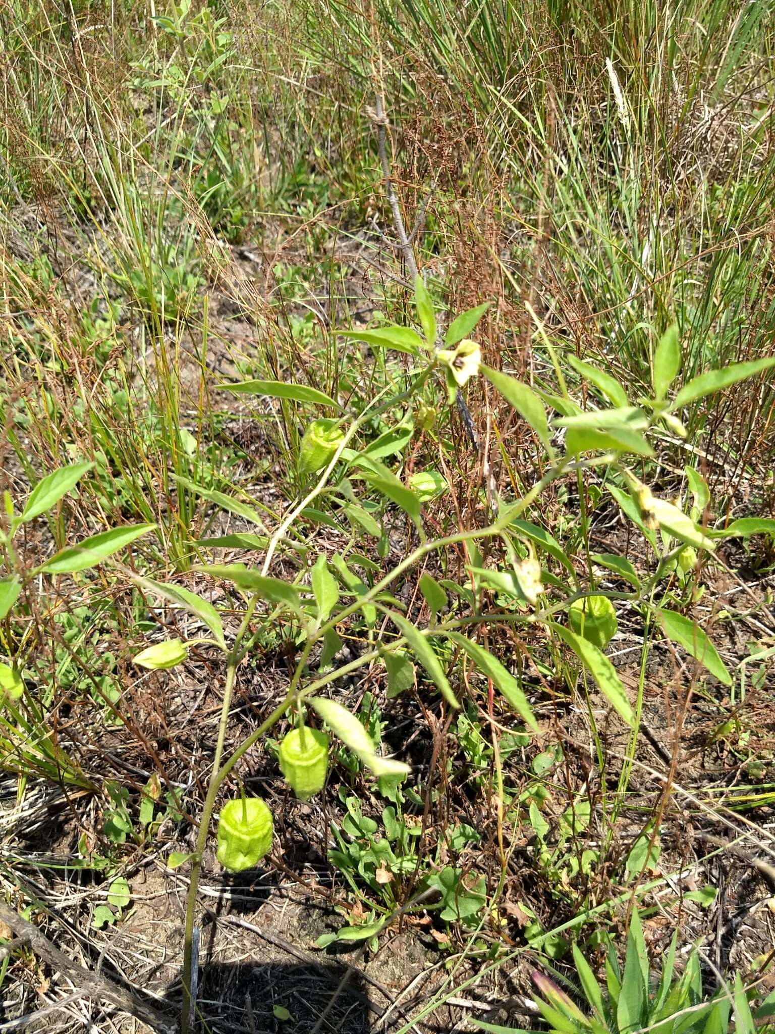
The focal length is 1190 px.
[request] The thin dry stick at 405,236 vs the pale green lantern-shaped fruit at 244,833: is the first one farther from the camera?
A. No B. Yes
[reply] B. Yes
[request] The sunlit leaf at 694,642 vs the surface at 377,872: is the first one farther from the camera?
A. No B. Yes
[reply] A. No
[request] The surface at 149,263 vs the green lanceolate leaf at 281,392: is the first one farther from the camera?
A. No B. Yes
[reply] B. Yes
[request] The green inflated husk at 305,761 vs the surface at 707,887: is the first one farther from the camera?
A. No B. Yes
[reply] A. No
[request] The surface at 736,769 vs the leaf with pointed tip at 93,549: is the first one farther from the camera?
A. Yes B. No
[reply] A. Yes
